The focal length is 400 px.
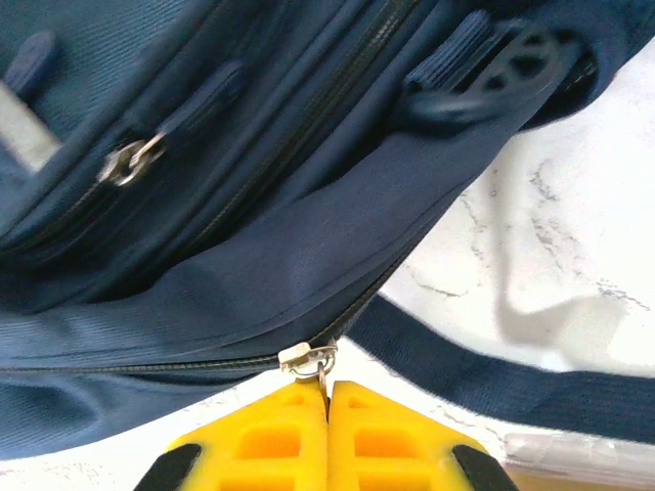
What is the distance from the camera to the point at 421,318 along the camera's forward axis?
7.06 inches

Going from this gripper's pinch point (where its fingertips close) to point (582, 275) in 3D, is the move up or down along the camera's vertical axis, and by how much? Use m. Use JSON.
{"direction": "up", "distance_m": 0.025}

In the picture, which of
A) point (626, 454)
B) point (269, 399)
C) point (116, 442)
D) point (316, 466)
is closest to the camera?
point (316, 466)

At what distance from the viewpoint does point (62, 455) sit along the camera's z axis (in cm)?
21.9

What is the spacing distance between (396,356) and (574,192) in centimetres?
10.4

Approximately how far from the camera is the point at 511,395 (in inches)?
6.27

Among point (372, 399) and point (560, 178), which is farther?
point (560, 178)

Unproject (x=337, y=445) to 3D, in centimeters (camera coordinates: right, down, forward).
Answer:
(0.2, 3.2, 6.4)

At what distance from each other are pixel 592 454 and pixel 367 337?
96 millimetres

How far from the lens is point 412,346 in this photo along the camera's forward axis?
0.18 meters

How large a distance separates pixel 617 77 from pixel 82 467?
12.78 inches

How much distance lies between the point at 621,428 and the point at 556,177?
0.10 m

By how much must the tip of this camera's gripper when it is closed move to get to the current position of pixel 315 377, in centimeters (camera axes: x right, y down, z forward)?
(-0.3, -0.7, -0.2)

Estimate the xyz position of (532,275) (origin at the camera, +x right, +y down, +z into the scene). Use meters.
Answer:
(0.087, 0.011, 0.169)

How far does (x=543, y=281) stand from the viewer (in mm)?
168

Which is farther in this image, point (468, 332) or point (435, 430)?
point (468, 332)

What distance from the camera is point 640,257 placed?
0.16m

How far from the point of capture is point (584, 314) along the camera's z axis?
16.1 centimetres

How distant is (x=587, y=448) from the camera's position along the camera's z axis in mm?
152

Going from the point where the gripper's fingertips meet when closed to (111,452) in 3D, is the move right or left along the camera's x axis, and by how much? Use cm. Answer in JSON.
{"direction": "left", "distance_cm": 11.5}

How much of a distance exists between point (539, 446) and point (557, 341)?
4.2cm

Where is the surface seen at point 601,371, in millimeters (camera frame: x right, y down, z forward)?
(107, 48, 156)

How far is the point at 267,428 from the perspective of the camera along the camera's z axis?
0.07 meters

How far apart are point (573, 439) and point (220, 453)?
150 millimetres

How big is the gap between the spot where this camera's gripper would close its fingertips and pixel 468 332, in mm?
100

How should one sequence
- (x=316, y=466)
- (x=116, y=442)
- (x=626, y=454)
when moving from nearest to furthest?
(x=316, y=466)
(x=626, y=454)
(x=116, y=442)

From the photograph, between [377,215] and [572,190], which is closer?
[377,215]
